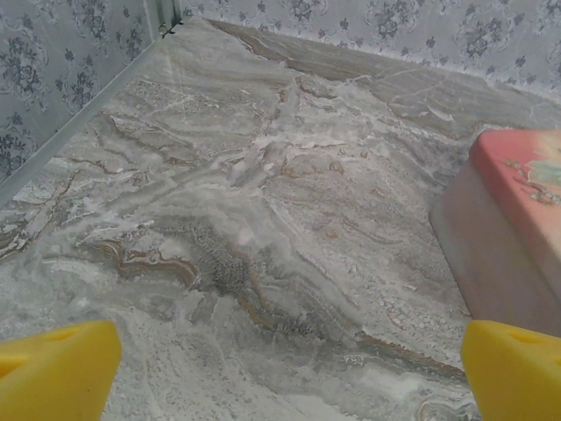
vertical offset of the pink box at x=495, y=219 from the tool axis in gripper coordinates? down: 2.2 centimeters
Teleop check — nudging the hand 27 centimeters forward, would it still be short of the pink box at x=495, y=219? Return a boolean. false
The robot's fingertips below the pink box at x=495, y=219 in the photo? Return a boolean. true
